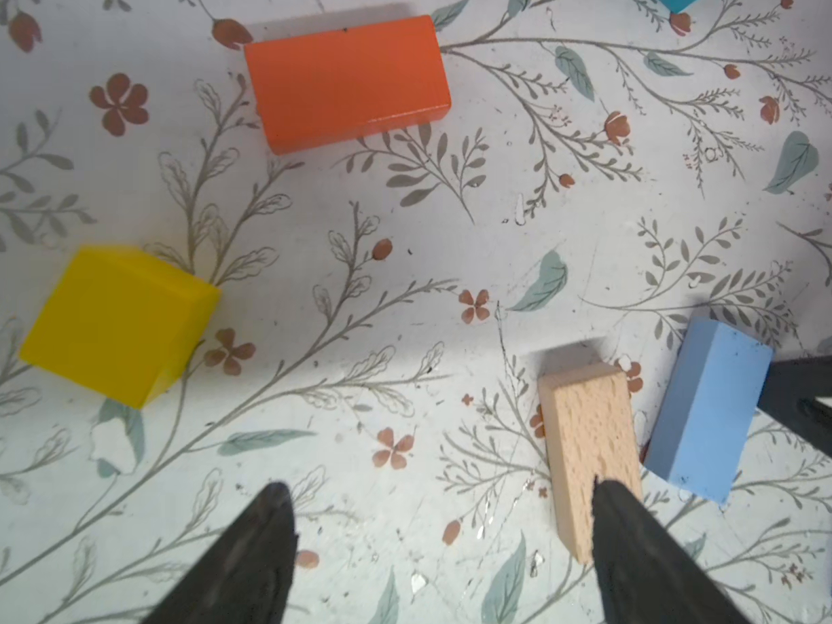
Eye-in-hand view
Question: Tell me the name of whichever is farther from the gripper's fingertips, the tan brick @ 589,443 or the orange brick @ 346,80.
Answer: the orange brick

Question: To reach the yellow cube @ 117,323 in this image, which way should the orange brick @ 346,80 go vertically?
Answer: down

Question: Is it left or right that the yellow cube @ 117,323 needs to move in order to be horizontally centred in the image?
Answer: right

